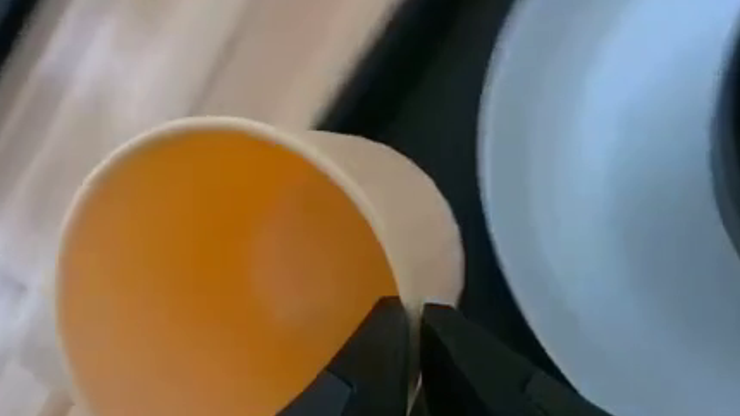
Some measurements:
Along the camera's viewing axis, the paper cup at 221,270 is 15.2 centimetres out.
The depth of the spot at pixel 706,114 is 22.6 centimetres.
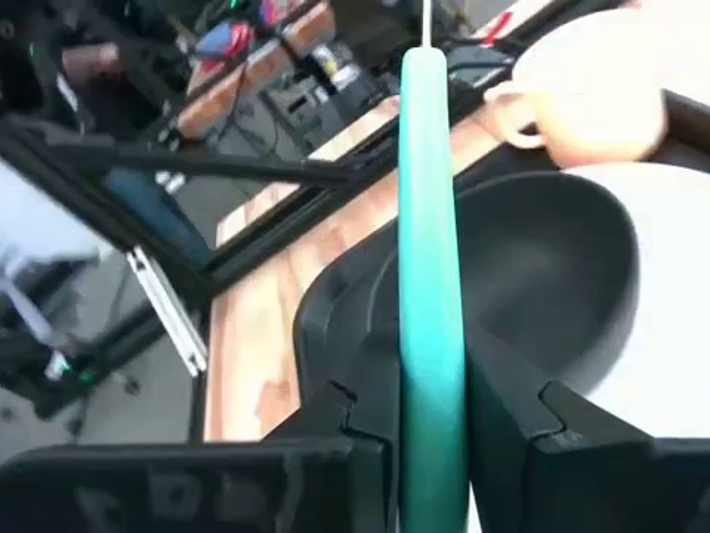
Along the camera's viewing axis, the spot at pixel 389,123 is 57.7 centimetres out.
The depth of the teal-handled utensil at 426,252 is 8.9 centimetres.
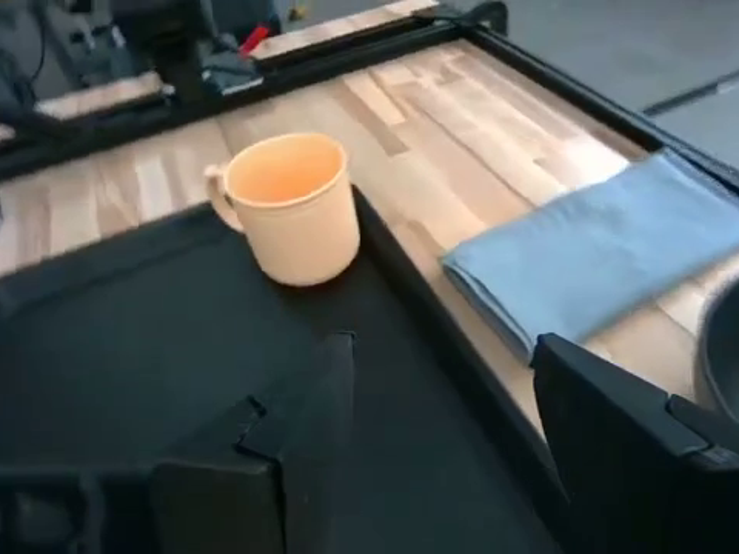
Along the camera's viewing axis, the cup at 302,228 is 34.6 centimetres out.
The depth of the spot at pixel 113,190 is 53.8 centimetres.
